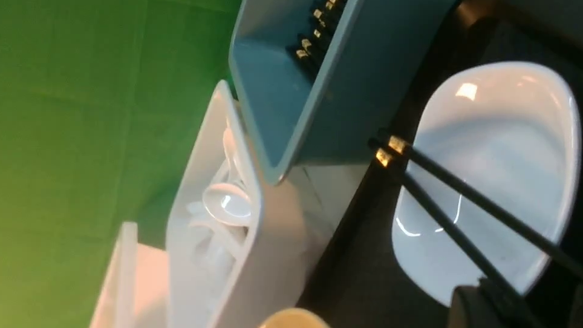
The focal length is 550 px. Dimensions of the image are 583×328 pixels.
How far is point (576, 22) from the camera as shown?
24.4cm

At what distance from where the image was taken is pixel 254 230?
1.417 feet

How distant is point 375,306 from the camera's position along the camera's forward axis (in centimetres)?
39.2

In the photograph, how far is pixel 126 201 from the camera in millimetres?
735

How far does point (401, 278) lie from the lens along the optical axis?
0.369 m

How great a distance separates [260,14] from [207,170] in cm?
20.8

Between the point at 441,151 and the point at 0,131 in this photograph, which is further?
the point at 0,131

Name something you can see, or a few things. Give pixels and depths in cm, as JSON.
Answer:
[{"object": "dish", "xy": [499, 120], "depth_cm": 30.2}]

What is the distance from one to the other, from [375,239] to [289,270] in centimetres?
10.1

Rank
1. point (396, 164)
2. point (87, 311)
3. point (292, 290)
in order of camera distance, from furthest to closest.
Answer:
point (87, 311)
point (292, 290)
point (396, 164)

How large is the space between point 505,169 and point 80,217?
0.591 metres

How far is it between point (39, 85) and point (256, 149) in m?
0.325

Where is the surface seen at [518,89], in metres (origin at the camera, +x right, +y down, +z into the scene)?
(0.116, -0.038, 0.276)

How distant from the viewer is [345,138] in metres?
0.416

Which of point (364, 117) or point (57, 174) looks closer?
point (364, 117)

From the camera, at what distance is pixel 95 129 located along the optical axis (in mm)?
679

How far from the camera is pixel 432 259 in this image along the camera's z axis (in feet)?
1.002

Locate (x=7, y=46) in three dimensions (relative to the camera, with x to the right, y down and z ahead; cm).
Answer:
(-30.3, -12.5, 61.4)
